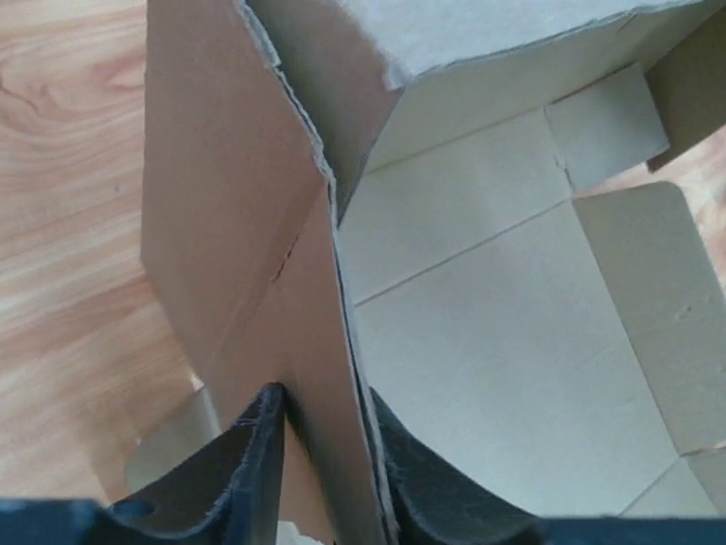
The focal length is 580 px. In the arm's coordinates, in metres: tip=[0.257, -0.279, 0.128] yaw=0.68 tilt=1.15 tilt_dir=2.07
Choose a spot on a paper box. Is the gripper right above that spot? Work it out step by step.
Paper box: at (381, 252)
Spot straight below the gripper: (212, 422)
Error right in the picture ~ 0.049 m
Error up in the picture ~ 0.066 m
Picture right, in the arm's axes = (cos(yaw), sin(yaw)) = (cos(0.68), sin(0.68)) = (0.778, 0.629)
Picture up, in the arm's axes = (-sin(yaw), cos(yaw)) = (-0.629, 0.778)
Move = error right * picture right + error up * picture up = 0.049 * (0.778, 0.629) + 0.066 * (-0.629, 0.778) = (-0.003, 0.082) m
Target = tip + move = (0.257, -0.279) + (-0.003, 0.082) = (0.254, -0.197) m
Length of the move = sqrt((-0.003)**2 + 0.082**2) = 0.082 m
Lined up (within 0.02 m)? 0.082 >= 0.02, so no
